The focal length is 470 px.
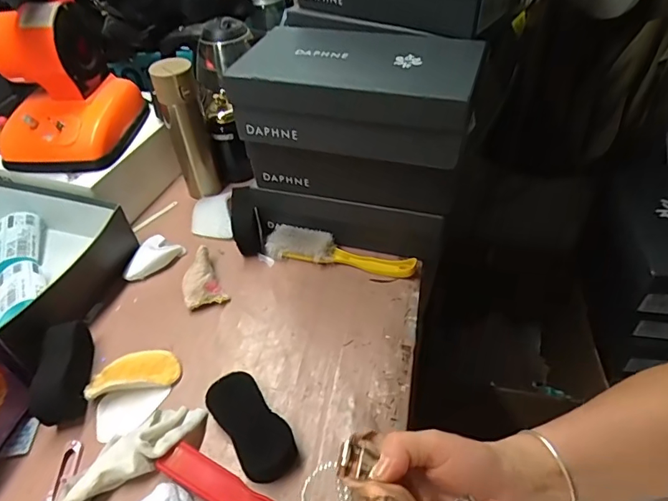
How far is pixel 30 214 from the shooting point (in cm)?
77.9

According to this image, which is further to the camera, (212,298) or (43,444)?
(212,298)

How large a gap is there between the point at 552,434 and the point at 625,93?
71.5 centimetres

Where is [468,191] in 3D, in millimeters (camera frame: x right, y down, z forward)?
(267, -117, 936)

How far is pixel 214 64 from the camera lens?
0.880 metres

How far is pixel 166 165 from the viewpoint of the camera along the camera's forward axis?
0.868 metres

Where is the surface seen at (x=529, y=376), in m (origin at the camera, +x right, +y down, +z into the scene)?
(0.527, 0.339, 1.269)

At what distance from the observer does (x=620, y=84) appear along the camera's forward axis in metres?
0.833

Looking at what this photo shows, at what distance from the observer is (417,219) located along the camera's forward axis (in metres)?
0.664

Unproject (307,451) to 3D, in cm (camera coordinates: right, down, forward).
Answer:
(-3.0, 22.4, 52.6)

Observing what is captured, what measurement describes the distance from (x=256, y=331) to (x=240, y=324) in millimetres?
26

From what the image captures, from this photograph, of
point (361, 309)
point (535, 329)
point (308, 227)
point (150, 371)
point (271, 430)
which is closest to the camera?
point (271, 430)

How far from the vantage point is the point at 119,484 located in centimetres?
50.7

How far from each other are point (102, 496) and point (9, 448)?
0.464ft

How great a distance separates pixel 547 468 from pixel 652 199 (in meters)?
0.949

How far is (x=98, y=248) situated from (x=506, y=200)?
2.521 feet

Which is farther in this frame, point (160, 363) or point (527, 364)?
point (527, 364)

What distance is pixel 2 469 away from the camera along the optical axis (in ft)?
1.737

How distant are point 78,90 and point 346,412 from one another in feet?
2.068

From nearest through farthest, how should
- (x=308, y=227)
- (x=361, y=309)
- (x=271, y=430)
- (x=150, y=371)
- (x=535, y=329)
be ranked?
(x=271, y=430) < (x=150, y=371) < (x=361, y=309) < (x=308, y=227) < (x=535, y=329)

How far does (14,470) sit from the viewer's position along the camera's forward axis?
0.529 m

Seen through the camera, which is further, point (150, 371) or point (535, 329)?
point (535, 329)

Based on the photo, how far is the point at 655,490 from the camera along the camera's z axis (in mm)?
343
